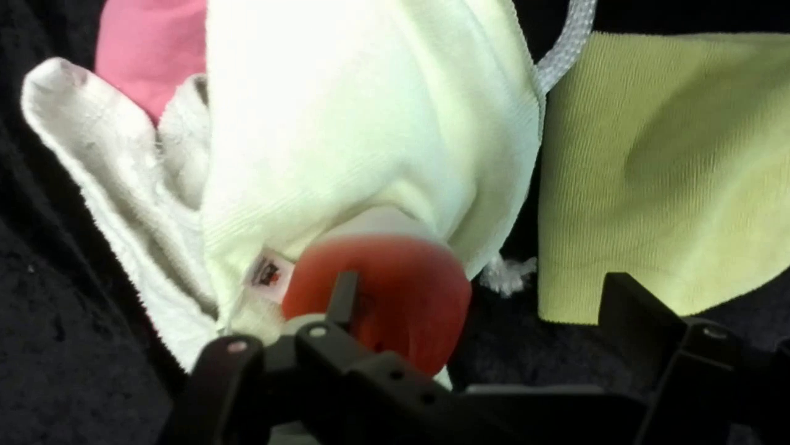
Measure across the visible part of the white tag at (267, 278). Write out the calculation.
True size ≈ 2.0 cm
Opposite edges: (260, 297), (277, 254)
Size in the image = √((277 - 260)² + (297 - 254)²) = 46 px
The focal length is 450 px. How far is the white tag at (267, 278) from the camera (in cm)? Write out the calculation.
Depth = focal length × true size / size in the image = 450 × 2.0 / 46 = 19.6 cm
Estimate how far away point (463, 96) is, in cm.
20.3
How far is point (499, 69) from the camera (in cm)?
20.3
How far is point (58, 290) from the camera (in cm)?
28.2
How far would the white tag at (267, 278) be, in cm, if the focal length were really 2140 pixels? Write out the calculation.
Depth = focal length × true size / size in the image = 2140 × 2.0 / 46 = 93.0 cm
